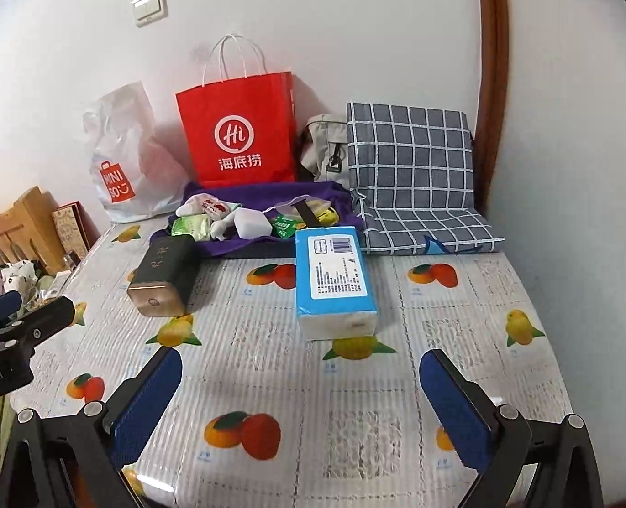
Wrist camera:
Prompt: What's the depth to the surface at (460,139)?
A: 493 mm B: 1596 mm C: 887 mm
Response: A

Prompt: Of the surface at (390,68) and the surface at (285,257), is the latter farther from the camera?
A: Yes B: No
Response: B

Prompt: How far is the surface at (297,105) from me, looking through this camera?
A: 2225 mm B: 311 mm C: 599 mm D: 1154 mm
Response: C

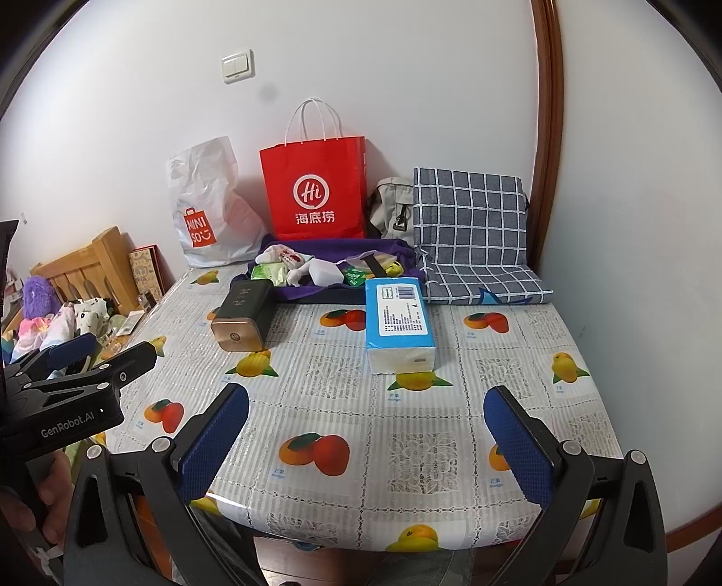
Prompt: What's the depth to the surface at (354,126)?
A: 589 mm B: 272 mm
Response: A

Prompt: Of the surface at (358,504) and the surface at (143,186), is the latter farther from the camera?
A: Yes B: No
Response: A

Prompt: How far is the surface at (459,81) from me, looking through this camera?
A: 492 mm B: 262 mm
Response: A

